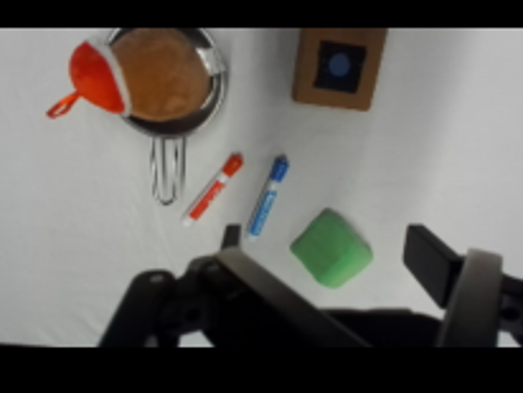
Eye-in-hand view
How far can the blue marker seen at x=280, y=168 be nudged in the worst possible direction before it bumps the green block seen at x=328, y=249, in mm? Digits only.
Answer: 47
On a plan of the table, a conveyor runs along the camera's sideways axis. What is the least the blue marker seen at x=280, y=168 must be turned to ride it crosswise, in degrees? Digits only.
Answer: 18
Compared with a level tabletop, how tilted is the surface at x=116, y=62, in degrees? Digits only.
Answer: 27
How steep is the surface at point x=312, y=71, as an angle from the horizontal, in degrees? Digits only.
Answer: 2
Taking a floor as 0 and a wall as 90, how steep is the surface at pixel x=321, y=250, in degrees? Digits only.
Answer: 35
